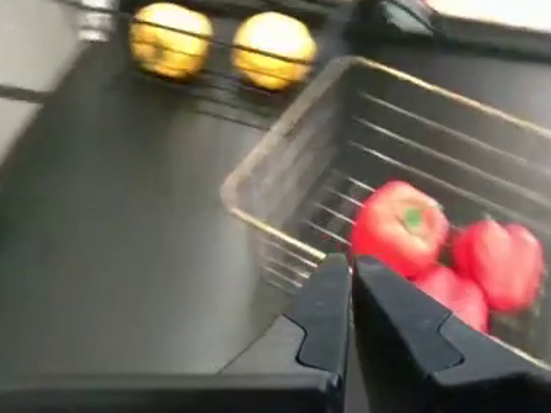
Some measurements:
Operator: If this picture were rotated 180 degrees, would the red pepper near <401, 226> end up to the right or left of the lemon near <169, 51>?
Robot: left
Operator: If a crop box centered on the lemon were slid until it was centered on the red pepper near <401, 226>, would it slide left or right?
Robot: right
